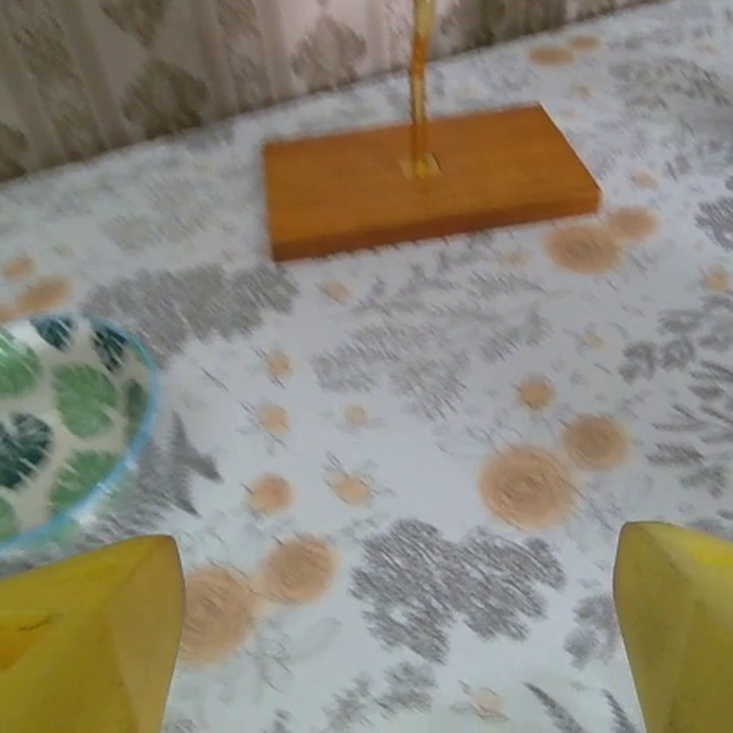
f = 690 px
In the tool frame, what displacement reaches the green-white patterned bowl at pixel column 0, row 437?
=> 0.187 meters to the left, 0.126 meters down, 0.198 meters forward
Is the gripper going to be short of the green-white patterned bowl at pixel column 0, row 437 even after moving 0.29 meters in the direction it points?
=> no
